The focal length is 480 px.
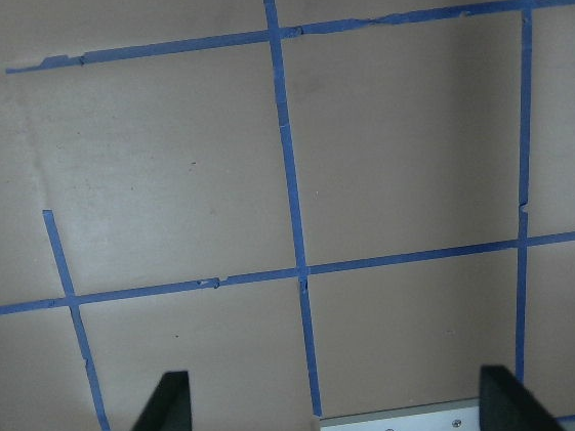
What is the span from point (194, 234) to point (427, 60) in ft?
0.95

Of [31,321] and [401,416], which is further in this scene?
[401,416]

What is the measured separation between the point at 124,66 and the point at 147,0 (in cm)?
6.2

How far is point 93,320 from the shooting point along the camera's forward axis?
0.52 m

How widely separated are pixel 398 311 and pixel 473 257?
101 mm

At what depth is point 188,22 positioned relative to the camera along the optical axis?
1.428 feet

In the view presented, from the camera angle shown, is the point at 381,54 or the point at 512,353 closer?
the point at 381,54

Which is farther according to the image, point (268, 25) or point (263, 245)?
point (263, 245)

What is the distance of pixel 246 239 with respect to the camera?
499mm

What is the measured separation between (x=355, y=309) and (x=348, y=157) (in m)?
0.17

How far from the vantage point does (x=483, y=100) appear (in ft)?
1.52

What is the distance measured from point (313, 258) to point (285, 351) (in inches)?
4.59

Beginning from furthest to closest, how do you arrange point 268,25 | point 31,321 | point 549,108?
point 31,321
point 549,108
point 268,25

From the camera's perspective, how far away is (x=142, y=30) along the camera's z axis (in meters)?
0.44

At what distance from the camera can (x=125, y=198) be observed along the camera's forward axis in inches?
18.99

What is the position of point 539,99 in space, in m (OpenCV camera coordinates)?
(0.250, -0.115, 0.466)

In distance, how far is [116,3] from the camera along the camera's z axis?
42.9 centimetres

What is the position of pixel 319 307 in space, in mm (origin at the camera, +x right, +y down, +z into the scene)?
(35, 102, 526)

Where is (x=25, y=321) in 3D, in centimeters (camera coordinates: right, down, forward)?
(-28.3, 11.5, 52.0)

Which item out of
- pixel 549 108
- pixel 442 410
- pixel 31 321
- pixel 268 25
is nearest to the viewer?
pixel 268 25

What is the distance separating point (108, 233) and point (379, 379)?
34.4 cm

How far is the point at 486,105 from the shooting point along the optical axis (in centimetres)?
46.6

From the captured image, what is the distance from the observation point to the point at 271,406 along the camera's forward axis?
1.845 ft
